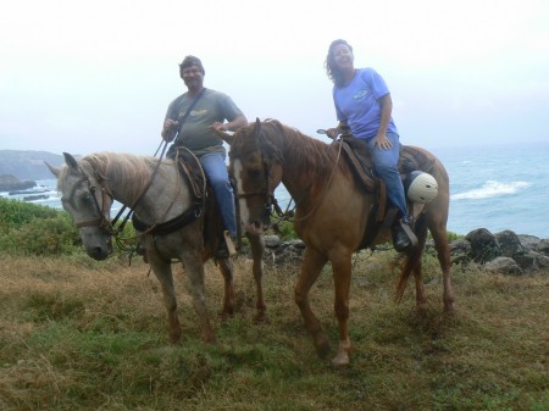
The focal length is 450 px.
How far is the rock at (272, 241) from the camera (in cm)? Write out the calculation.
Endpoints: (264, 241), (282, 241)
True size ≈ 34.3 cm
Size in the image = 282 - 264 = 18 px
Distance from the camera = focal length * true size / size in the image = 450 * 34.3 / 18 = 857.5 cm
